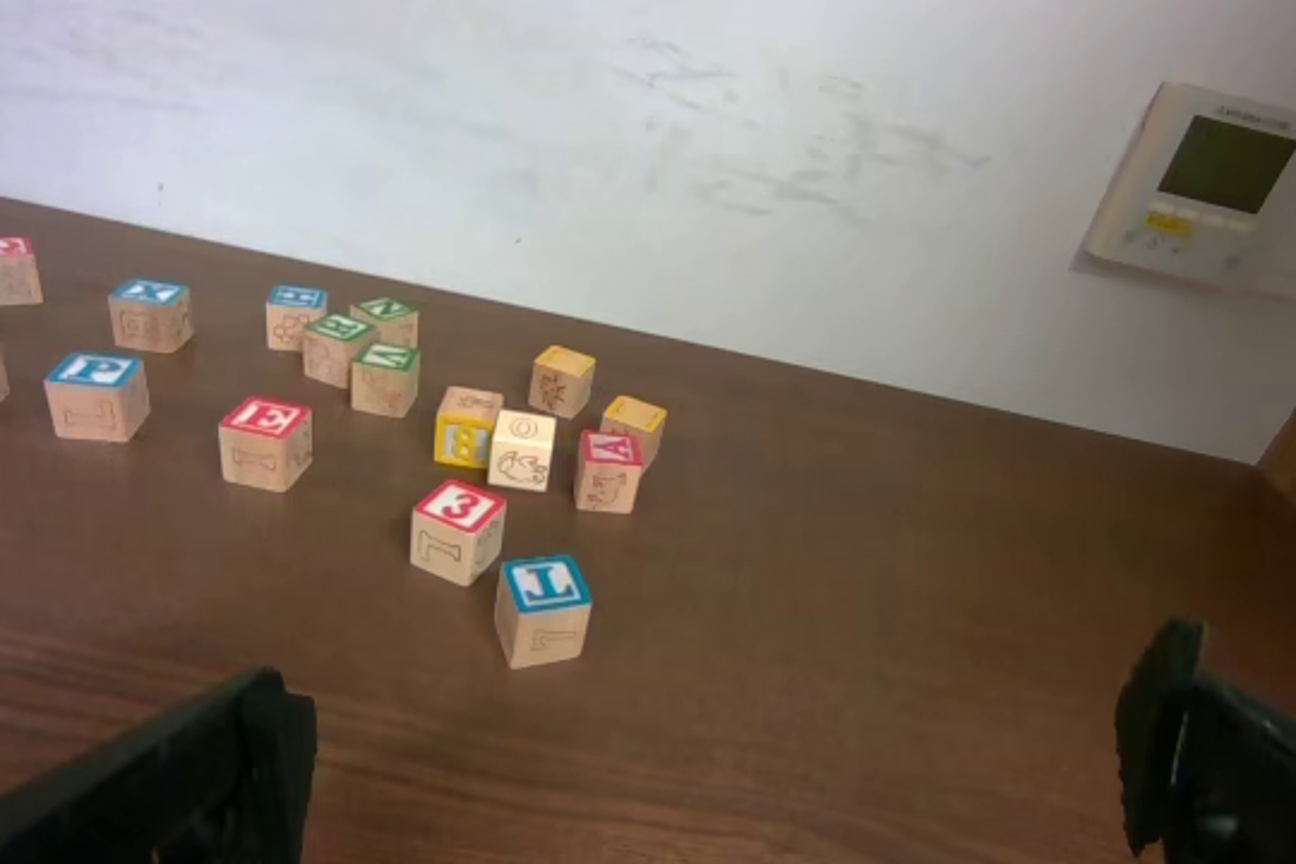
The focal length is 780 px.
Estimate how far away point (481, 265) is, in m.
0.597
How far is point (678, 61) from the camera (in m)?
0.526
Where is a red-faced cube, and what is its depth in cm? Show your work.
Pixel: (265, 430)
Endpoints: (256, 485), (273, 401)
Span in pixels = sqrt((273 - 256)^2 + (485 - 401)^2) = 86 px
Actual span: about 4.0 cm
Distance from the camera = focal length * actual span / span in pixels = 780 * 4.0 / 86 = 36.3 cm
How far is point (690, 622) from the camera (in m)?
0.353
